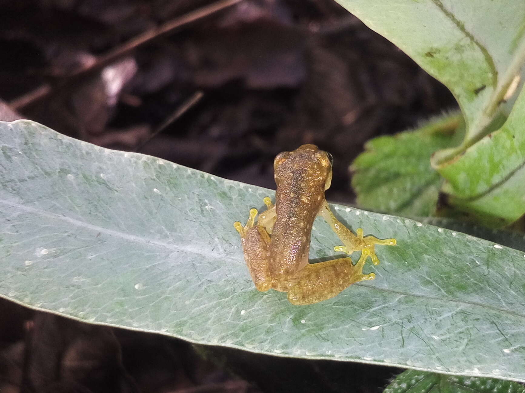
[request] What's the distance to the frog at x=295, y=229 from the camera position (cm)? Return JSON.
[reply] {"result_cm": 9.9}
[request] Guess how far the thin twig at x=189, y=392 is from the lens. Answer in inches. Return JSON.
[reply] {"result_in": 4.5}
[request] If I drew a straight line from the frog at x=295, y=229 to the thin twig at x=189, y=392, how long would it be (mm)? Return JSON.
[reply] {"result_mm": 46}
